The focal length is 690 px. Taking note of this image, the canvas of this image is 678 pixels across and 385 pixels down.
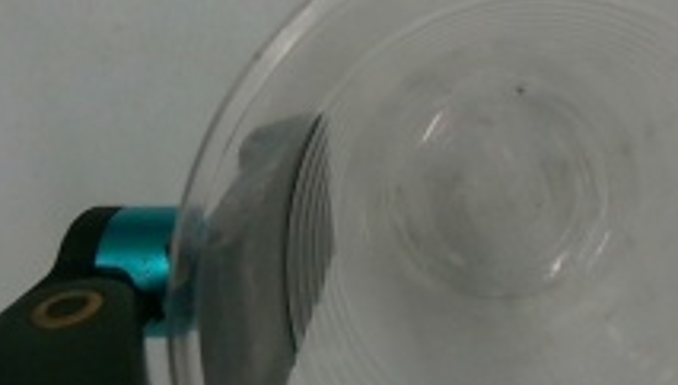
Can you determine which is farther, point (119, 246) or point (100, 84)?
point (100, 84)

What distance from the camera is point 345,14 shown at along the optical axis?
0.509 ft

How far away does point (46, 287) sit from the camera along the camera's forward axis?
7.7cm

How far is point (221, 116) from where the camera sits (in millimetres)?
160

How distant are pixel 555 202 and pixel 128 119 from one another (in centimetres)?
9.7

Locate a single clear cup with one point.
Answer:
(571, 208)

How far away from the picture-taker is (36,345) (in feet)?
0.22

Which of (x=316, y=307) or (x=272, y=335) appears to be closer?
(x=272, y=335)

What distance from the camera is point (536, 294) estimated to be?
14.9 cm

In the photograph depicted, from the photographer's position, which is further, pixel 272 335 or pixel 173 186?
pixel 173 186

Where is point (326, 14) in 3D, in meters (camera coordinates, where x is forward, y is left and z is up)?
(0.156, 0.003, 0.040)

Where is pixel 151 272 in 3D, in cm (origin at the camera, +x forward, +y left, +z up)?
(8.4, 2.1, -0.9)

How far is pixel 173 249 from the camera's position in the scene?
0.278ft

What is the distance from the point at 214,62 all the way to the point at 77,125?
33 millimetres

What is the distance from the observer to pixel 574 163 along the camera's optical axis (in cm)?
14.8

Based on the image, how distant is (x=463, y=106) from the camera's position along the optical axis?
0.15 metres

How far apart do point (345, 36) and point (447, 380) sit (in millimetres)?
79

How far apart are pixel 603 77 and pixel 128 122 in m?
0.11
